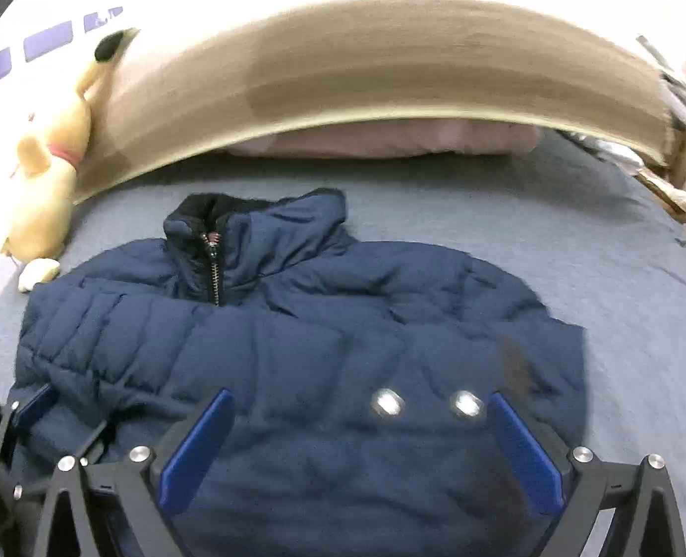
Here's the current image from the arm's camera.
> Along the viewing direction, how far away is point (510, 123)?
Looks like 39.4 cm.
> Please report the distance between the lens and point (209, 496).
It's 11.1 cm away.
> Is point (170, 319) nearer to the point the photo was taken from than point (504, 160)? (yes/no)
yes
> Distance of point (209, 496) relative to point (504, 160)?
About 60.5 cm apart.
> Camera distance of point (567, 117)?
Looks like 30.6 cm.
